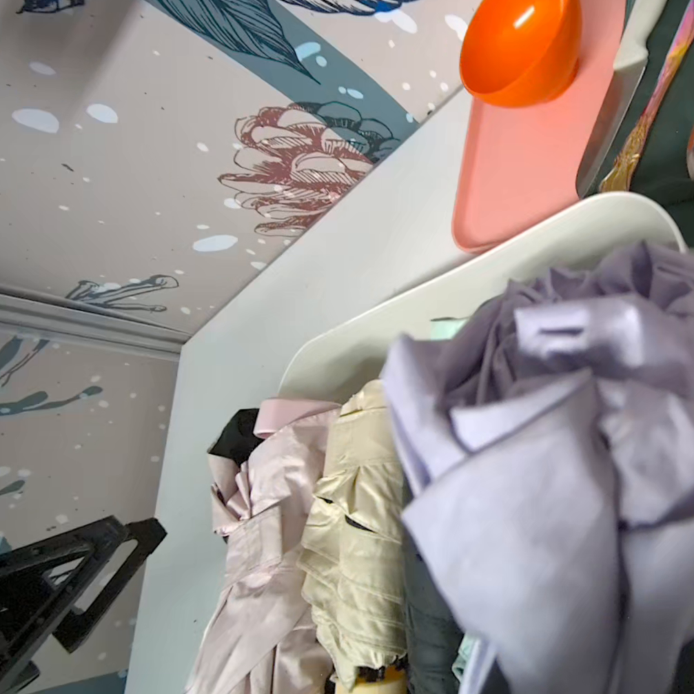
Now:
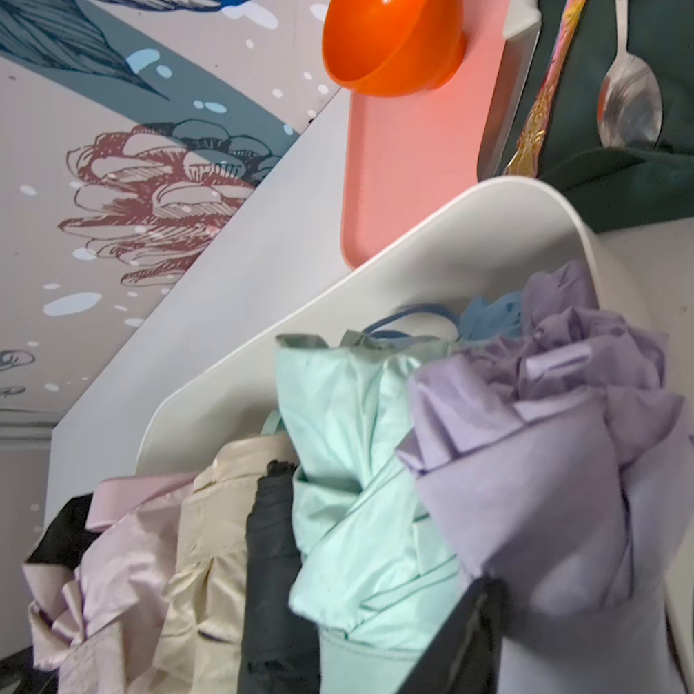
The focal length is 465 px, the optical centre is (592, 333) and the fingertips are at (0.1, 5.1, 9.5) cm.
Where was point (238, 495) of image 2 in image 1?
[379, 422]
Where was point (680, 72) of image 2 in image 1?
out of view
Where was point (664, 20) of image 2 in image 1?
out of view
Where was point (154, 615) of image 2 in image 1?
[300, 507]
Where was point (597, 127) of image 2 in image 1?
[686, 157]
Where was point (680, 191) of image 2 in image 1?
out of view
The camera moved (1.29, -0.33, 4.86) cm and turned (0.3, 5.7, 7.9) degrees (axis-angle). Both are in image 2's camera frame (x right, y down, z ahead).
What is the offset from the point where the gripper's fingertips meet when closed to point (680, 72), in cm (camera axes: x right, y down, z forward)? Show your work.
In image 1: out of view, so can't triangulate
Estimated depth ≈ 23.0 cm
Right of the camera ≈ 4.3 cm
Down from the camera ≈ -12.1 cm
Offset = (right, down, depth) - fingertips = (4.3, -12.1, 23.0) - (0.1, 5.1, 9.5) = (4.2, -17.2, 13.5) cm
Would closing now pinch that exact spot? no
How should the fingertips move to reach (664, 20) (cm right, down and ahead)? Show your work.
In image 1: out of view, so can't triangulate
Estimated depth ≈ 24.0 cm
Right of the camera ≈ 3.7 cm
Down from the camera ≈ -15.1 cm
Offset = (right, down, depth) - fingertips = (3.7, -15.1, 24.0) - (0.1, 5.1, 9.5) = (3.6, -20.2, 14.5) cm
Would closing now pinch that exact spot? no
